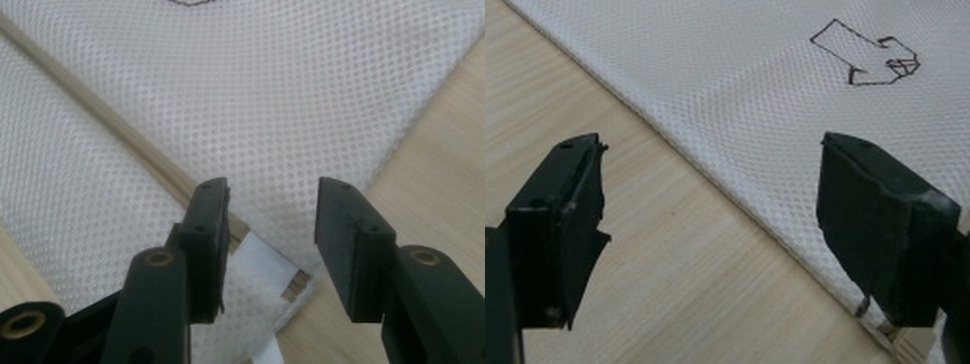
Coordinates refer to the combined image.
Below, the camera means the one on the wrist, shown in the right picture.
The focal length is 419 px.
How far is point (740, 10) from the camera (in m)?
0.297
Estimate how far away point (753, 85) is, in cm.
24.8
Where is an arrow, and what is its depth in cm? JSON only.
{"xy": [865, 54], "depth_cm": 27.6}
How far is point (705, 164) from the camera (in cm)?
20.5
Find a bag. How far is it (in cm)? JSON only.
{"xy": [771, 25], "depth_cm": 28.8}
